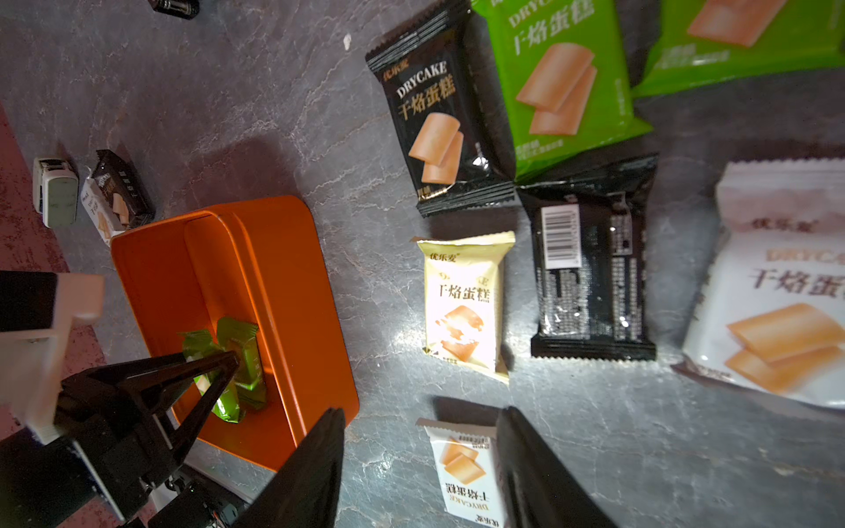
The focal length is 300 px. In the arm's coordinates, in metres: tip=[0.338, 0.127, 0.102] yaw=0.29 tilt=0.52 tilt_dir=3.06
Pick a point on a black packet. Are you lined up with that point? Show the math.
Black packet: at (585, 210)
Where the gripper would land: (486, 322)
Gap right in the image ~ 0.039 m
Gap up in the image ~ 0.059 m
Image right, in the arm's axes = (cos(yaw), sin(yaw)) = (cos(0.29), sin(0.29)) = (0.958, 0.286)
Image up, in the arm's axes = (-sin(yaw), cos(yaw)) = (-0.286, 0.958)
Move = gap right * image right + gap up * image up = 0.039 * (0.958, 0.286) + 0.059 * (-0.286, 0.958) = (0.020, 0.068) m
Target = tip + move = (0.338, 0.127) + (0.020, 0.068) = (0.358, 0.195) m
Length of the move = sqrt(0.020**2 + 0.068**2) = 0.071 m
Lined up (within 0.02 m)? 0.071 >= 0.02, so no
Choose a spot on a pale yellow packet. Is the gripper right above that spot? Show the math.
Pale yellow packet: at (464, 262)
Where the gripper would land: (486, 322)
Gap right in the image ~ -0.013 m
Gap up in the image ~ 0.030 m
Image right, in the arm's axes = (cos(yaw), sin(yaw)) = (cos(0.29), sin(0.29)) = (0.958, 0.286)
Image up, in the arm's axes = (-sin(yaw), cos(yaw)) = (-0.286, 0.958)
Move = gap right * image right + gap up * image up = -0.013 * (0.958, 0.286) + 0.030 * (-0.286, 0.958) = (-0.021, 0.025) m
Target = tip + move = (0.338, 0.127) + (-0.021, 0.025) = (0.317, 0.152) m
Length of the move = sqrt((-0.021)**2 + 0.025**2) = 0.033 m
Lined up (within 0.02 m)? 0.033 >= 0.02, so no
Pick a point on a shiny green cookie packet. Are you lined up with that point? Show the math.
Shiny green cookie packet: at (723, 39)
Where the gripper would land: (486, 322)
Gap right in the image ~ 0.070 m
Gap up in the image ~ 0.113 m
Image right, in the arm's axes = (cos(yaw), sin(yaw)) = (cos(0.29), sin(0.29)) = (0.958, 0.286)
Image up, in the arm's axes = (-sin(yaw), cos(yaw)) = (-0.286, 0.958)
Move = gap right * image right + gap up * image up = 0.070 * (0.958, 0.286) + 0.113 * (-0.286, 0.958) = (0.035, 0.128) m
Target = tip + move = (0.338, 0.127) + (0.035, 0.128) = (0.373, 0.255) m
Length of the move = sqrt(0.035**2 + 0.128**2) = 0.133 m
Lined up (within 0.02 m)? 0.133 >= 0.02, so no
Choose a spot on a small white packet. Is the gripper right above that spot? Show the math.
Small white packet: at (464, 449)
Where the gripper would land: (486, 322)
Gap right in the image ~ -0.009 m
Gap up in the image ~ -0.088 m
Image right, in the arm's axes = (cos(yaw), sin(yaw)) = (cos(0.29), sin(0.29)) = (0.958, 0.286)
Image up, in the arm's axes = (-sin(yaw), cos(yaw)) = (-0.286, 0.958)
Move = gap right * image right + gap up * image up = -0.009 * (0.958, 0.286) + (-0.088) * (-0.286, 0.958) = (0.017, -0.087) m
Target = tip + move = (0.338, 0.127) + (0.017, -0.087) = (0.355, 0.040) m
Length of the move = sqrt(0.017**2 + (-0.087)**2) = 0.089 m
Lined up (within 0.02 m)? 0.089 >= 0.02, so no
